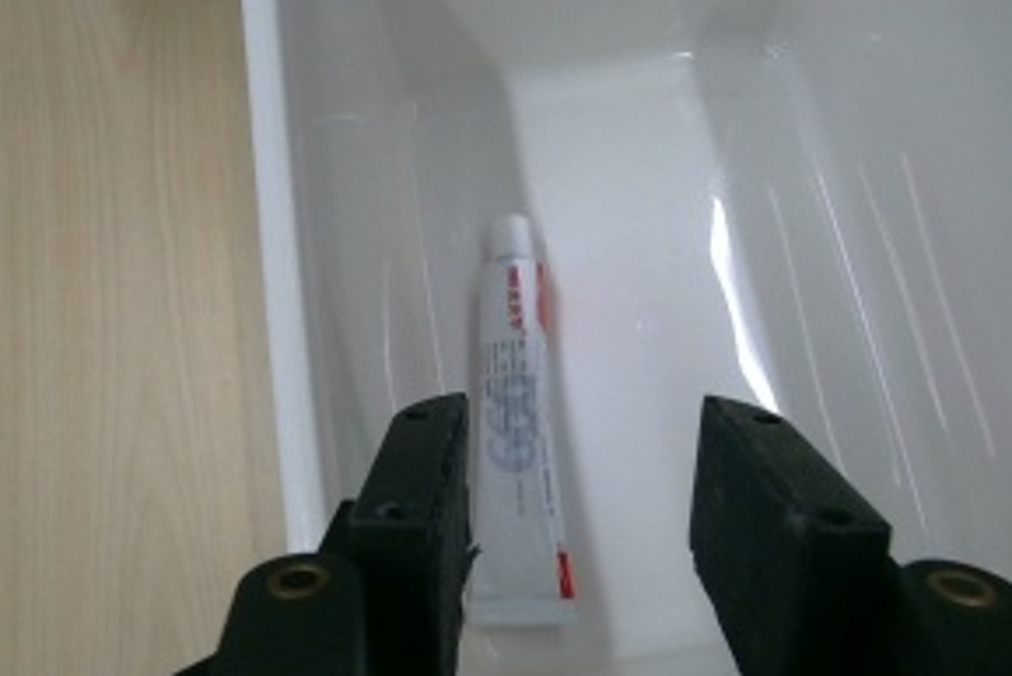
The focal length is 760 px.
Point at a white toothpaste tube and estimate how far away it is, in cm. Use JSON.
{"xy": [520, 572], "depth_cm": 23.9}
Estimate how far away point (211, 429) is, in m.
0.274
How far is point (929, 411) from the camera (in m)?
0.255
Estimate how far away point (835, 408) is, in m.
0.260
